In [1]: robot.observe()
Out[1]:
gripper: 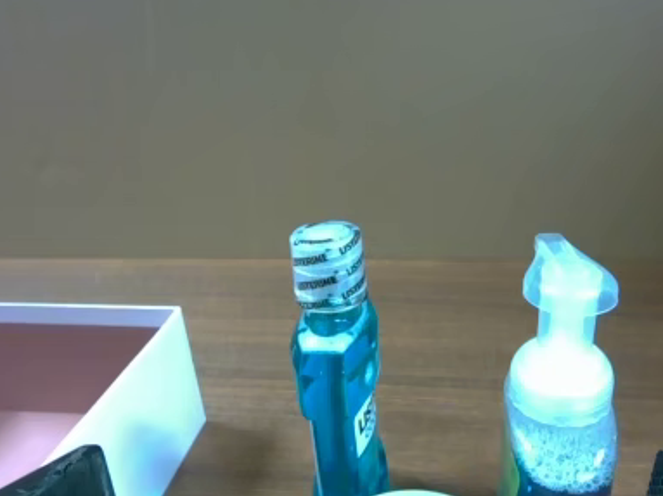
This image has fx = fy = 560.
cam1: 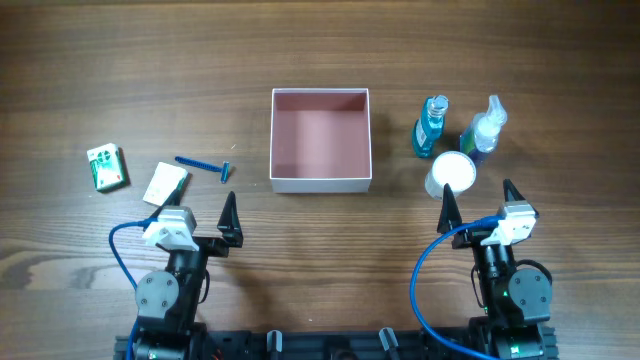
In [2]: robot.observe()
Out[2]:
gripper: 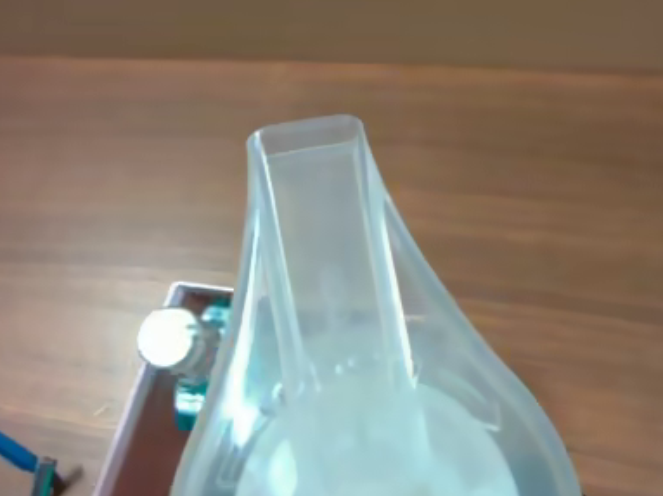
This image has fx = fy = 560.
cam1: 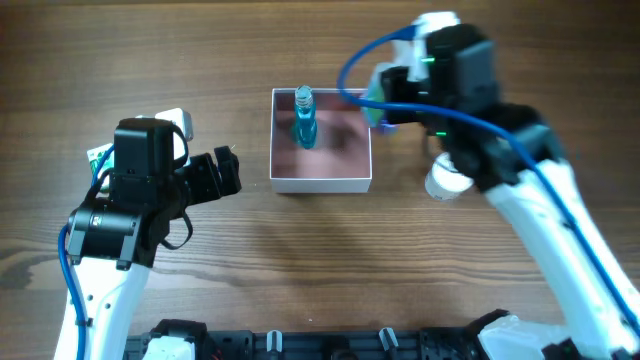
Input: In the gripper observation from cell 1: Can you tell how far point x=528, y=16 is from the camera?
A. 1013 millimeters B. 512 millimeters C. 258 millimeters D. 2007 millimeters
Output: B
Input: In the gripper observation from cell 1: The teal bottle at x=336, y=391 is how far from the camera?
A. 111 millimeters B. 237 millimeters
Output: B
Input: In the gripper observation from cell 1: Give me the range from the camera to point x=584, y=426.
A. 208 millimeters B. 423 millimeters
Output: A
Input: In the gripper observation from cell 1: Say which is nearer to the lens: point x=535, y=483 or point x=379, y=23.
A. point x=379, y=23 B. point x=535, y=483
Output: B
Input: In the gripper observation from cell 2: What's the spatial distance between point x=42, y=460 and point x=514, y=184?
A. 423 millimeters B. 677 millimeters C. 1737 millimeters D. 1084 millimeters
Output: A
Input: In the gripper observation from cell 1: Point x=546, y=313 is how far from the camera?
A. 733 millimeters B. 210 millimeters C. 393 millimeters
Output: B
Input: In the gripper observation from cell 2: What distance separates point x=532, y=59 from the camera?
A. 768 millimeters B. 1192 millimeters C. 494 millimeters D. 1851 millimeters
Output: C
